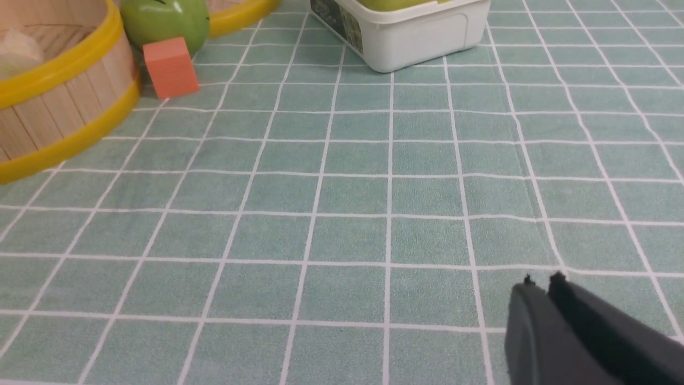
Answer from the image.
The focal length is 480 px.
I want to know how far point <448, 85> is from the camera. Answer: 41.7 centimeters
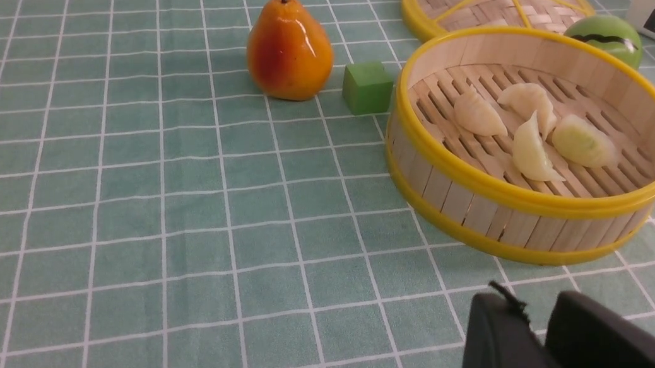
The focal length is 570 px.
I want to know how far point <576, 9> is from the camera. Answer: 67.4 centimeters
